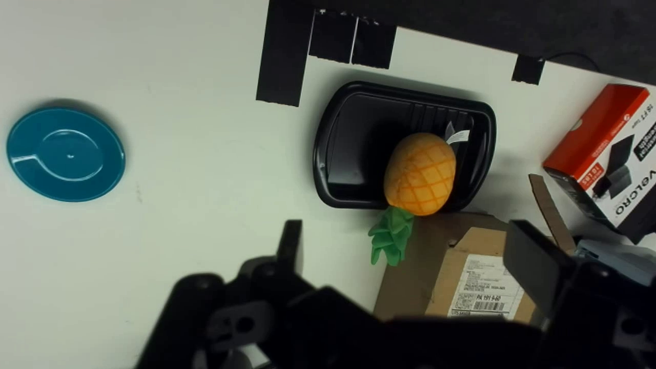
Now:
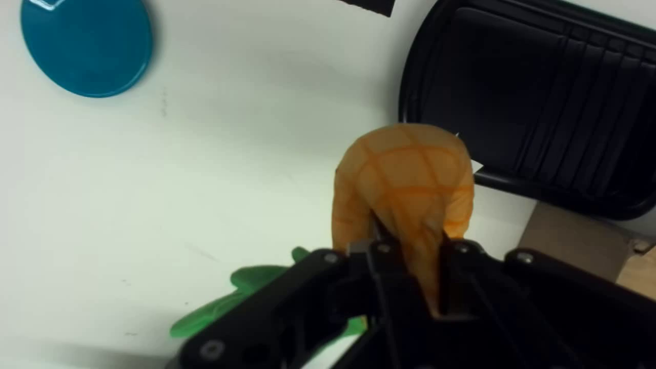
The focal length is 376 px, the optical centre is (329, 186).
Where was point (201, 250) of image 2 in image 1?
hidden
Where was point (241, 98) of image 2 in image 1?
[199, 179]
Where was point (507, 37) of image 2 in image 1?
[377, 109]
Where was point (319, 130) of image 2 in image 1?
[260, 190]
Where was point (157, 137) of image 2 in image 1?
[138, 218]
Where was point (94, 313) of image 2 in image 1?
[111, 349]
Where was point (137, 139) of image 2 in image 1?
[123, 223]
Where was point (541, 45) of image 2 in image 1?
[399, 110]
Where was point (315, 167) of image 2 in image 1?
[261, 214]
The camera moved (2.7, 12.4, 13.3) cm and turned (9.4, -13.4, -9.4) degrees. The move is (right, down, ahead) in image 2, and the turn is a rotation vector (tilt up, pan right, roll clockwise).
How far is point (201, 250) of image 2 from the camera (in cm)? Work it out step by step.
In image 1: hidden, so can't triangulate
Depth: about 34.7 cm
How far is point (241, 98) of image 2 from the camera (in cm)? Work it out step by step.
In image 1: (199, 179)
Lens distortion: small
With the camera's turn undone = (199, 179) rotated by (-9.4, 13.4, 9.4) degrees = (289, 227)
Disparity in y = 227 - 98 = 129 px
Pixels from centre = 227 - 186 = 41 px
Depth = (focal length * move down - pixels from centre * move ahead) / disparity = (376 * 12.4 - 41 * 13.3) / 129 = (4662.4 - 545.3) / 129 = 4117.1 / 129 = 31.9 cm
